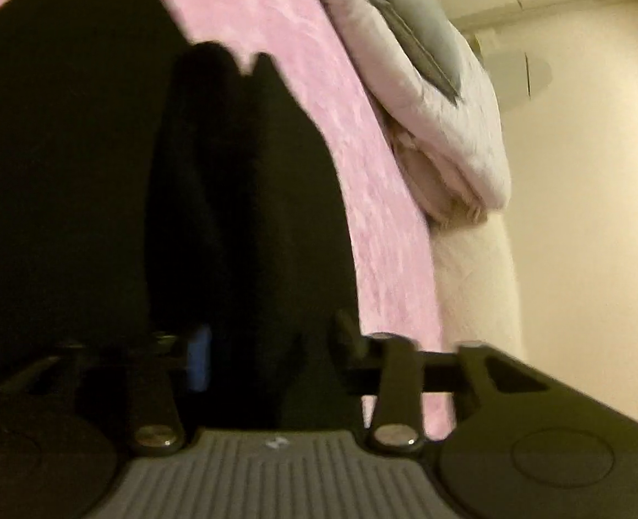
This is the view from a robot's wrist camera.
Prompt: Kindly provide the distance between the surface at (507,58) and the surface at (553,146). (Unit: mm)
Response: 651 mm.

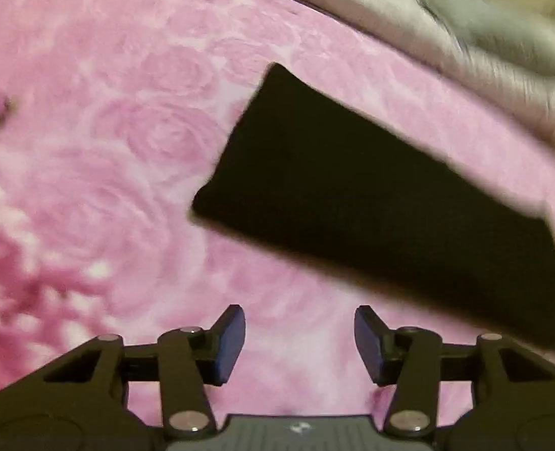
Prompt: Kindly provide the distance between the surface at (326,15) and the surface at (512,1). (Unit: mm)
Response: 1883 mm.

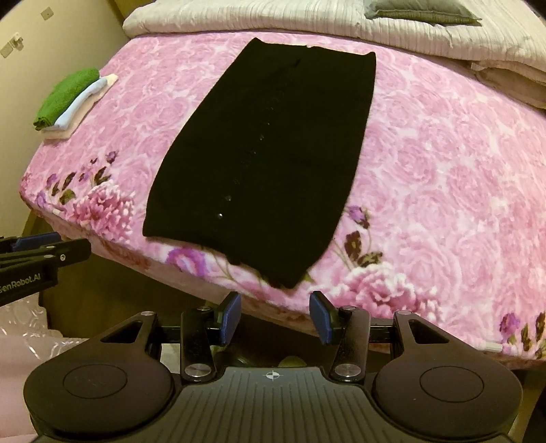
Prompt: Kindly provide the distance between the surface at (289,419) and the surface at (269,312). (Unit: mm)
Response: 407 mm.

